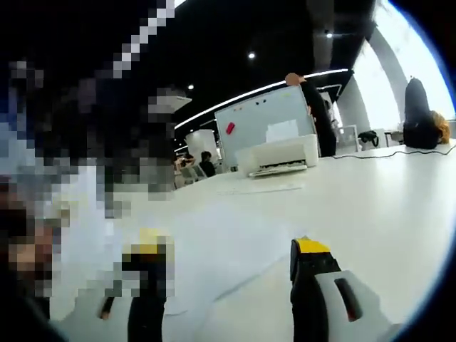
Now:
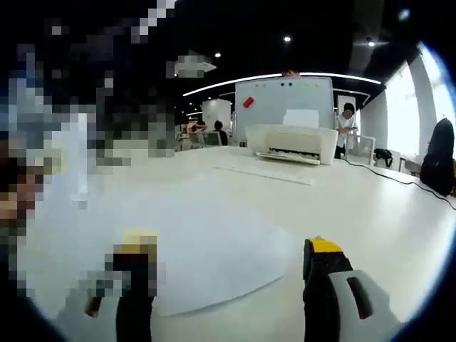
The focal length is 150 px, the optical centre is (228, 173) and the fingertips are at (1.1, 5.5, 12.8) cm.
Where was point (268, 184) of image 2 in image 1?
[266, 197]
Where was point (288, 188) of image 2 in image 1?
[283, 195]
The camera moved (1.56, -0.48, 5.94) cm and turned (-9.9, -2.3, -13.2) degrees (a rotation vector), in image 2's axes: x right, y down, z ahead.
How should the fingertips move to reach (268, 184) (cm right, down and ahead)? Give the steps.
In image 1: (266, 197)
Lens distortion: small
Without the rotation = (266, 197) rotated by (9.9, 2.3, 13.2) degrees = (268, 180)
Disparity in y = 180 - 184 = -4 px, too small to triangulate
Depth by eye ≈ 31.9 cm
Right of the camera = (x - centre x) · depth / focal length = (268 - 228) · 31.9 / 150 = 8.5 cm
Down from the camera = (y - centre y) · depth / focal length = (184 - 173) · 31.9 / 150 = 2.3 cm
Offset = (right, down, depth) - fingertips = (8.5, 2.3, 31.9) - (1.1, 5.5, 12.8) = (7.4, -3.2, 19.1) cm
Between the fingers? no
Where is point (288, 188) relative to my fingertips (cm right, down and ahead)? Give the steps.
In image 1: (283, 195)
Lens distortion: small
Without the rotation = (283, 195) rotated by (9.9, 2.3, 13.2) degrees = (285, 182)
Disparity in y = 182 - 188 = -6 px, too small to triangulate
Depth by eye ≈ 29.0 cm
Right of the camera ≈ 12.2 cm
Down from the camera ≈ 3.2 cm
Offset = (right, down, depth) - fingertips = (12.2, 3.2, 29.0) - (1.1, 5.5, 12.8) = (11.1, -2.3, 16.2) cm
Between the fingers? no
